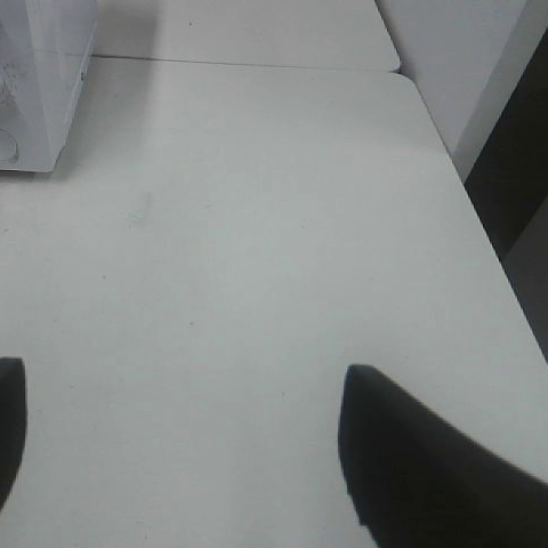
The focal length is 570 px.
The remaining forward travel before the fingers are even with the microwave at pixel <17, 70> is 374 mm.
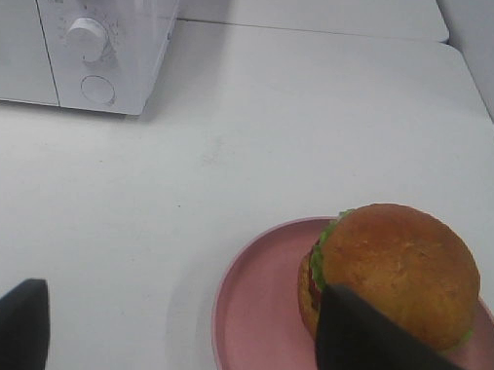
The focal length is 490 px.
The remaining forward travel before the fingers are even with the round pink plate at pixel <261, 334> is 205 mm.
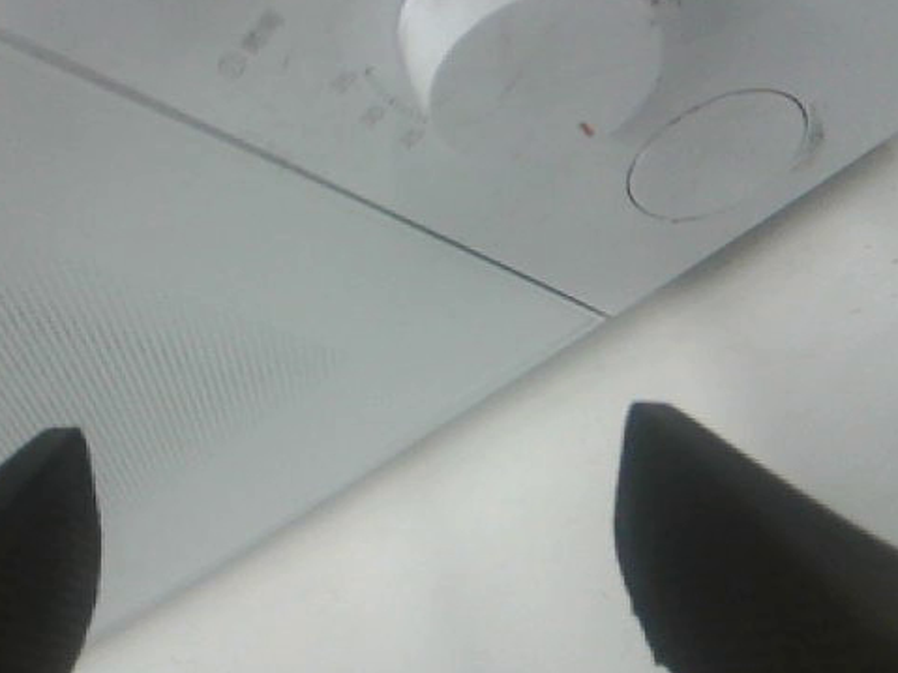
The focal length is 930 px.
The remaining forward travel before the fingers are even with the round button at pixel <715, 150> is 69 mm.
